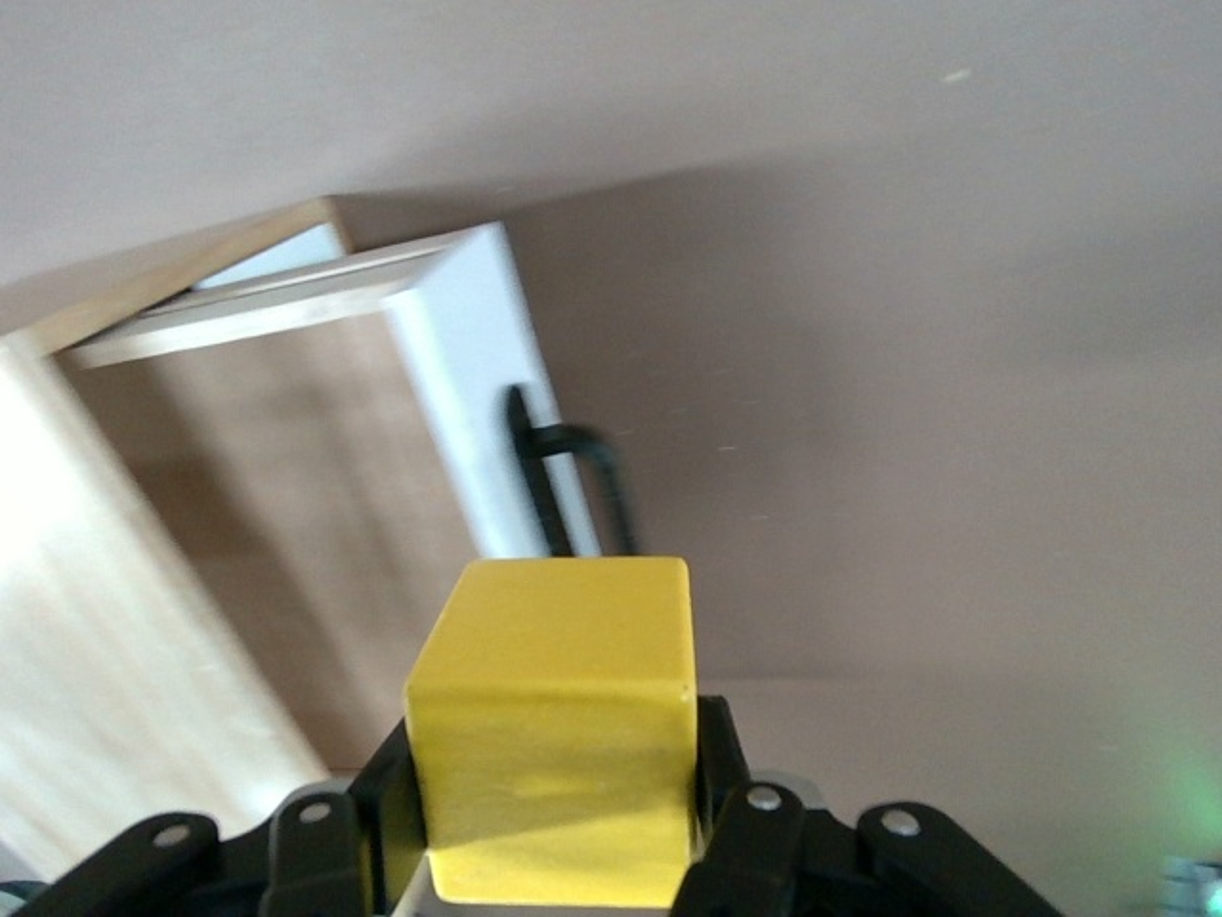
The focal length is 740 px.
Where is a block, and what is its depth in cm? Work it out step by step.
Location: (558, 726)
Endpoints: (407, 733), (697, 733)
Apparent size = 697 - 407 = 290 px
True size ≈ 5.1 cm
Depth = focal length * true size / apparent size = 740 * 5.1 / 290 = 13.0 cm
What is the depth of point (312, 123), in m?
0.399
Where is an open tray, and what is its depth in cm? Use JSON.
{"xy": [266, 497], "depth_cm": 33.0}
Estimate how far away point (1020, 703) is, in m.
0.505
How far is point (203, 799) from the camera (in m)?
0.317
